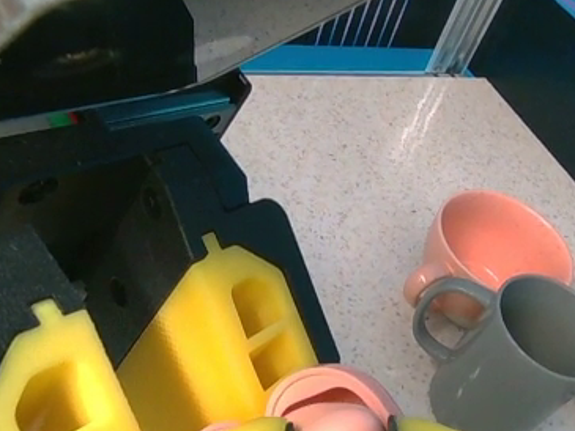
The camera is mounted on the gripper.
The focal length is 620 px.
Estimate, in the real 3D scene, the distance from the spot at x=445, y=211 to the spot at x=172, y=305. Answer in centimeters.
40.3 centimeters
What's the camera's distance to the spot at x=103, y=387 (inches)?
3.5 inches
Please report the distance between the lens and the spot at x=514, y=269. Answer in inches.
20.8 inches
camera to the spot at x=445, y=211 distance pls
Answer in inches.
19.3 inches
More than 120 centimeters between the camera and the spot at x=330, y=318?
No
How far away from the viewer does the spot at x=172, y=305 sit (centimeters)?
11.5 centimeters
